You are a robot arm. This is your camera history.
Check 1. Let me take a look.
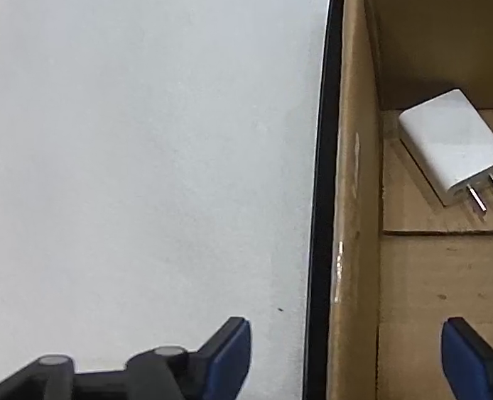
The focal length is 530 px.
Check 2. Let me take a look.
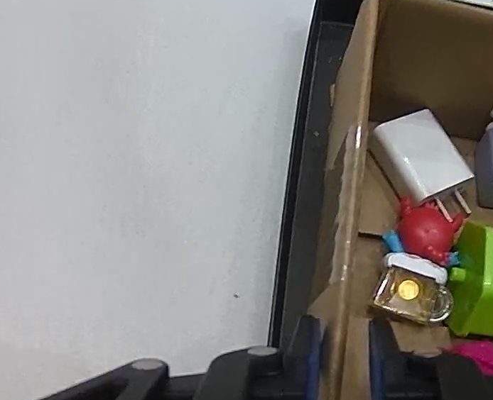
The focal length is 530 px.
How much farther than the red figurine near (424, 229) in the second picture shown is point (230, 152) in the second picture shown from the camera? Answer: Approx. 2.4 in
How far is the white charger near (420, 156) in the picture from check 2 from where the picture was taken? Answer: Approx. 9.8 in
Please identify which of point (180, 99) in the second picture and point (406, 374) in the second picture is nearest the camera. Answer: Point (406, 374) in the second picture
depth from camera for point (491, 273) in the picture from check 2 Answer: Approx. 7.9 in
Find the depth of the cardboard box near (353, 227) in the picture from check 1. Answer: Approx. 6.3 in
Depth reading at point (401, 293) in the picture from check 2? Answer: Approx. 8.9 in
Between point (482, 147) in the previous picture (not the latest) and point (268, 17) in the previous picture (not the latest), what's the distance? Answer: Approx. 7.1 in
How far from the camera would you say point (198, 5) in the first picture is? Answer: Approx. 14.4 in
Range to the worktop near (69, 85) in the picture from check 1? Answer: Approx. 14.7 in
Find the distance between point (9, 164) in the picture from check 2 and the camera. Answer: Approx. 11.9 in
